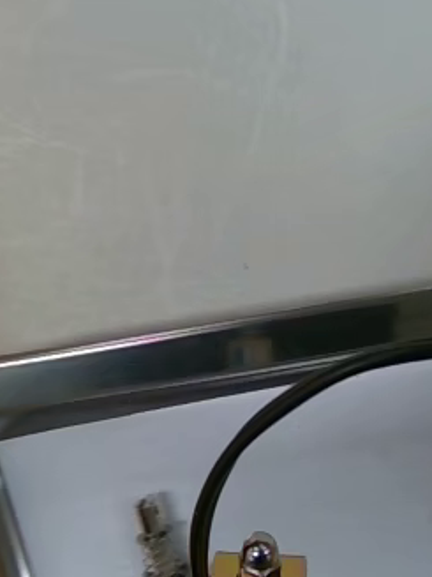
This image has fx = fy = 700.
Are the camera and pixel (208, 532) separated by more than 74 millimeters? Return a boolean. true
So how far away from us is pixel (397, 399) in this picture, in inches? 7.1
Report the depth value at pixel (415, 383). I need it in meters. 0.179
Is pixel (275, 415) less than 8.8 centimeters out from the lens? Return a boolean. false
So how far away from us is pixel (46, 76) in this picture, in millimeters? 172
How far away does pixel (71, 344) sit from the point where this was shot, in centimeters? 18.2
